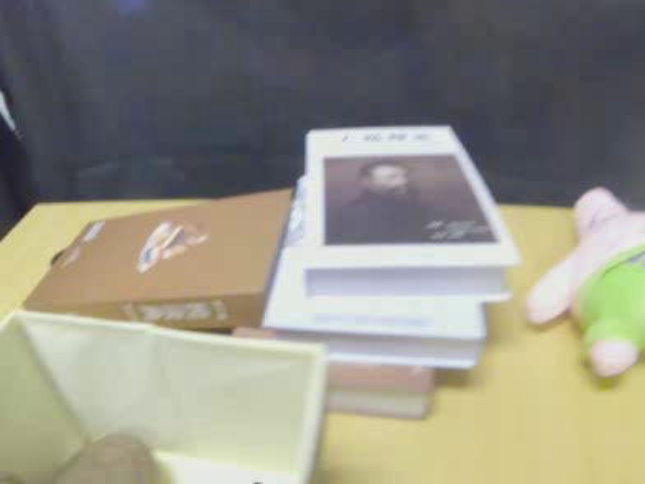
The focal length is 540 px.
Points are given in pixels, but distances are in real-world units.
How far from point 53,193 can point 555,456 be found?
0.92 m

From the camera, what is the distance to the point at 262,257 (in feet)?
1.56

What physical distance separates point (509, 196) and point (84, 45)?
2.400 ft

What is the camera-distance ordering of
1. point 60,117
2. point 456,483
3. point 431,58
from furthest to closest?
point 60,117, point 431,58, point 456,483

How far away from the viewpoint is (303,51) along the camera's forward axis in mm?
760

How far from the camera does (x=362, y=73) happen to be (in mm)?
767

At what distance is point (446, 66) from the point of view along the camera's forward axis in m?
0.74

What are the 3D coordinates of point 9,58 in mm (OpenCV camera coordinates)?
(-486, -372, 745)

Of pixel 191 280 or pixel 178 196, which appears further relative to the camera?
pixel 178 196

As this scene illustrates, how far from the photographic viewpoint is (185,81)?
808 mm

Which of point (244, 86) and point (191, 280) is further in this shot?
point (244, 86)

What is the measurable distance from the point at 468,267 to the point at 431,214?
78 millimetres

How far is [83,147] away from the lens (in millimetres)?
893

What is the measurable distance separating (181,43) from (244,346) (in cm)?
67.1

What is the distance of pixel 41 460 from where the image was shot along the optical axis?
0.977ft

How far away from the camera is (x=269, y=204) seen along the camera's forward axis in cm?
56.7

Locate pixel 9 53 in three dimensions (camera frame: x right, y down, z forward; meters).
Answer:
(-0.485, -0.382, 0.742)

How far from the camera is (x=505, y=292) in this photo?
1.363ft

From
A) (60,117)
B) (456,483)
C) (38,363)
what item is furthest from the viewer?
(60,117)

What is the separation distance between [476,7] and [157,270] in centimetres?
59.4

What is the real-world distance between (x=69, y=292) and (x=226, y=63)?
48.3cm

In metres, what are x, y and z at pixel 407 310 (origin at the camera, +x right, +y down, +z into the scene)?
(0.066, 0.056, 0.406)

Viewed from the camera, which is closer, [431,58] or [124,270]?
[124,270]
